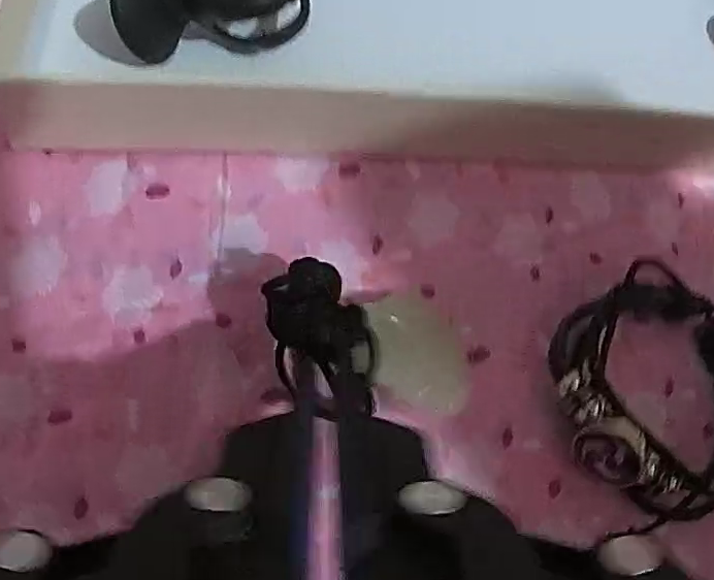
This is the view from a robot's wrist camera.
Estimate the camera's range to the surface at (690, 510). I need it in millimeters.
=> 150 mm.
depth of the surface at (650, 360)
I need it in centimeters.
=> 16.5 cm.
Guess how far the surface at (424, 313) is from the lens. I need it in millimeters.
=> 160 mm.
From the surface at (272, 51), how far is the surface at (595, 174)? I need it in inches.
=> 4.1 in.
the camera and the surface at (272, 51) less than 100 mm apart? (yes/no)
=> No.
